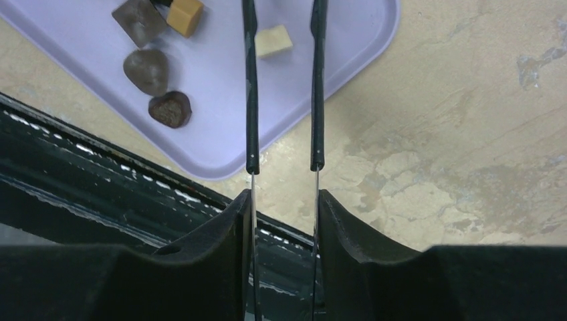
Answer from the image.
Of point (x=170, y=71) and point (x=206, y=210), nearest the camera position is point (x=170, y=71).
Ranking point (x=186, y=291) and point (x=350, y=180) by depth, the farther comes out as point (x=350, y=180).
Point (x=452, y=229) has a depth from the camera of 33 cm.
